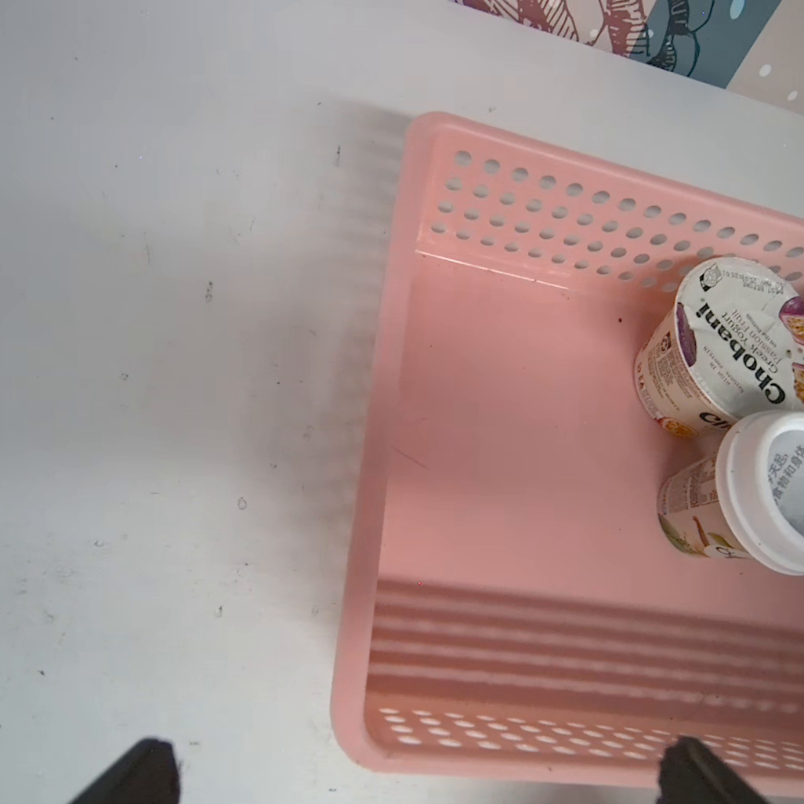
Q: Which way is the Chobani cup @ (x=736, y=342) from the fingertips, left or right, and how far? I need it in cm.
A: right 16.7
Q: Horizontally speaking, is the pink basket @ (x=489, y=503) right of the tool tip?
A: Yes.
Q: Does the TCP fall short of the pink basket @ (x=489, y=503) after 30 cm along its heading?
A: No.
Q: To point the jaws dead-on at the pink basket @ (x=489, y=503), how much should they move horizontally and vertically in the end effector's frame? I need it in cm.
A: right 3.7 / down 6.0
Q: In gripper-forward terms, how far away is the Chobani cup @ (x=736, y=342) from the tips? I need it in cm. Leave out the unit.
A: 21.3
